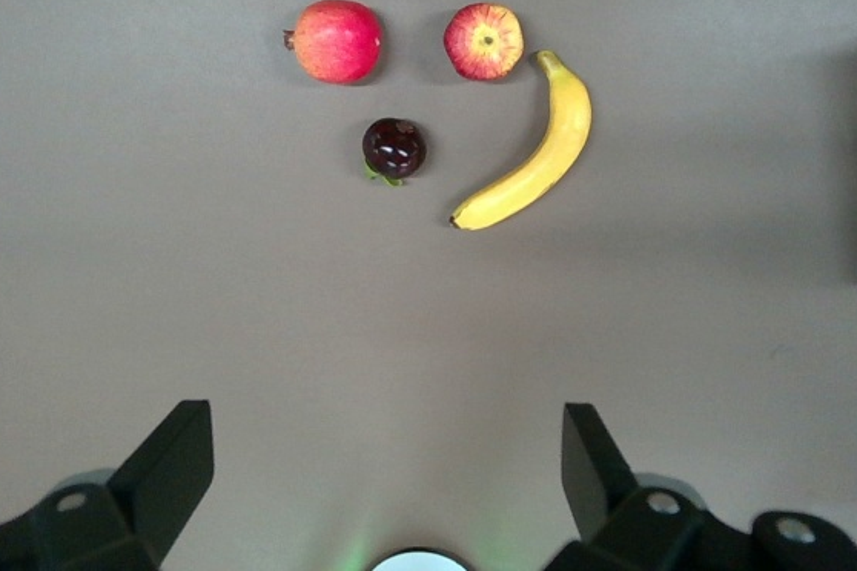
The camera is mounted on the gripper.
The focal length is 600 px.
From the end effector fingertips to the uniformly red round fruit near 335,37 it is 16.4 inches.
In this image, the depth of the small dark fruit near 393,145 is roughly 21.7 inches.
In gripper coordinates, the offset from the fingertips to the banana is 4.4 inches to the right, 2.1 inches up and 16.3 inches forward.
